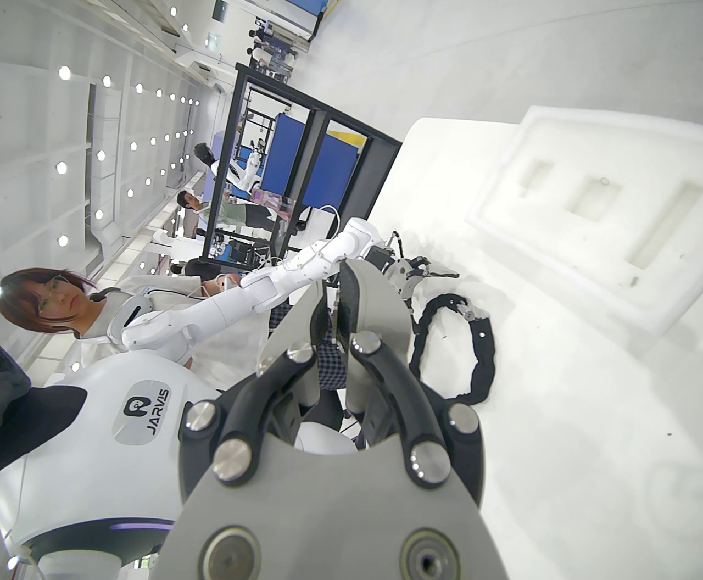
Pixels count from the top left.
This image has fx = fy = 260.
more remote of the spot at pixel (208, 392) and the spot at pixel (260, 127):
The spot at pixel (260, 127).
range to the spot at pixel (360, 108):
2.47 metres.
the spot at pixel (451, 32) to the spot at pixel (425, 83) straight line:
0.32 metres.
